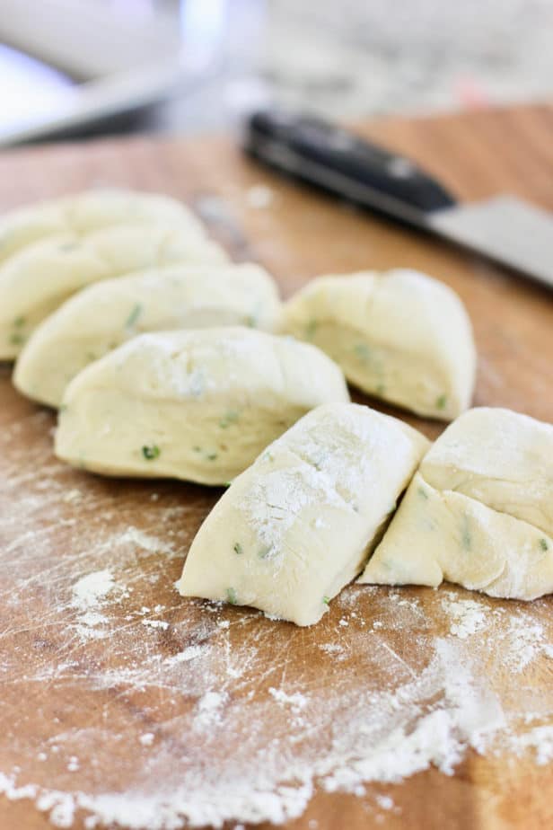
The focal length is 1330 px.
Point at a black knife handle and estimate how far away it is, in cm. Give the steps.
Location: (346, 164)
Edges: (247, 125), (452, 206)
Size in pixels = sqrt((452 - 247)**2 + (206 - 125)**2) = 220 px
Physical size ~ 10.8 cm
Depth = focal length * physical size / size in pixels = 1330 * 10.8 / 220 = 65.3 cm
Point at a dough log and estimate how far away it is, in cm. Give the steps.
Location: (190, 402)
Edges: (56, 435), (341, 373)
Size in pixels = sqrt((341 - 56)**2 + (435 - 373)**2) = 292 px
Physical size ~ 10.4 cm
Depth = focal length * physical size / size in pixels = 1330 * 10.4 / 292 = 47.4 cm
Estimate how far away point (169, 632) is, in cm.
43.7
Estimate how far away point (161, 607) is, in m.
0.445
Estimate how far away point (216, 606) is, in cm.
44.2
